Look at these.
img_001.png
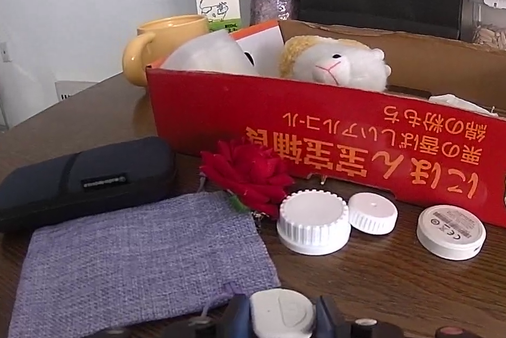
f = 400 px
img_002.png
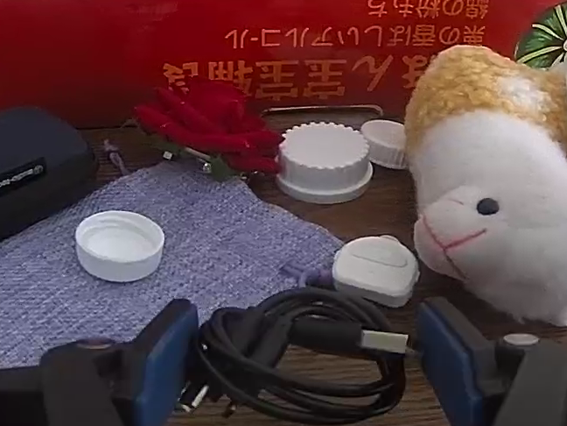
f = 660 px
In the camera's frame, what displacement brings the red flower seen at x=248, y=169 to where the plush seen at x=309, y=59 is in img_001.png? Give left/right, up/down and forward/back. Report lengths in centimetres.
Right by 4.0 cm, up by 9.7 cm, forward by 7.8 cm.

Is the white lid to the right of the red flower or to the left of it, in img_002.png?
Right.

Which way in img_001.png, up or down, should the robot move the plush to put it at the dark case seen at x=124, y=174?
Down.

